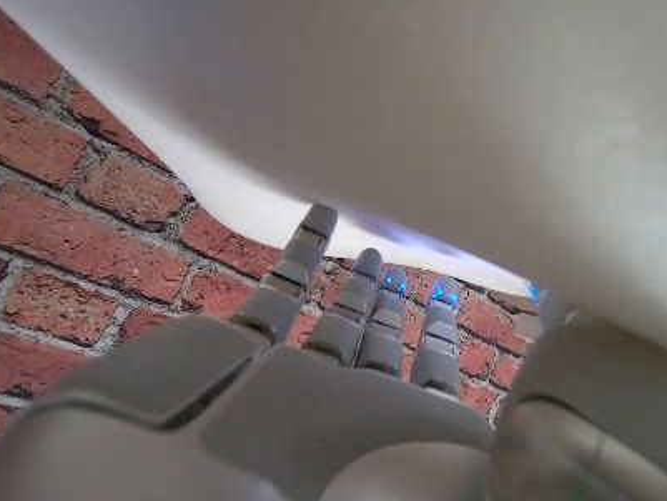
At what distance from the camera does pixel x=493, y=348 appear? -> The camera is 65.5cm from pixel x=493, y=348.
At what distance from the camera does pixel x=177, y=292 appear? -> The camera is 50.2cm from pixel x=177, y=292.
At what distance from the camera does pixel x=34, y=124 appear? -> The camera is 46.1cm from pixel x=34, y=124.
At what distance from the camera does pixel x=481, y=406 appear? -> The camera is 65.5cm from pixel x=481, y=406.
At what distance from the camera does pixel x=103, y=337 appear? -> The camera is 48.6cm from pixel x=103, y=337.
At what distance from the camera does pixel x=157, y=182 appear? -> The camera is 49.1cm from pixel x=157, y=182.
